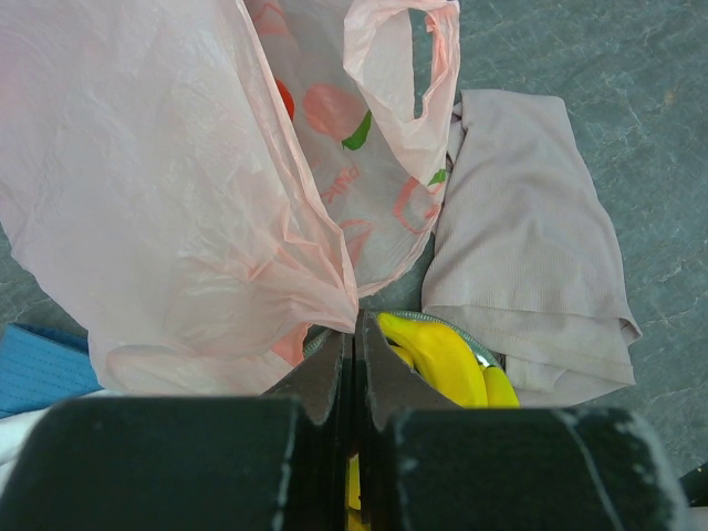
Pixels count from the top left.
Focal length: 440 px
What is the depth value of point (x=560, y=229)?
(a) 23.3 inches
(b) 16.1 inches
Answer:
(b)
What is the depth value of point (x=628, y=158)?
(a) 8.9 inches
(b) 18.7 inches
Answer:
(b)
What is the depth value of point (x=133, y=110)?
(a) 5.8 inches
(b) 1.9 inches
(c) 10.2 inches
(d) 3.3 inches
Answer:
(a)
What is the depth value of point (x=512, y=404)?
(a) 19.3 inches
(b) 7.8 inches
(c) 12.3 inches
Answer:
(c)
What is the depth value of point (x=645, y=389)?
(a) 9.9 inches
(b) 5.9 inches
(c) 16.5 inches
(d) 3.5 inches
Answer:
(c)
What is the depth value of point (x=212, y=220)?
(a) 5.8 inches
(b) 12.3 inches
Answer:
(a)
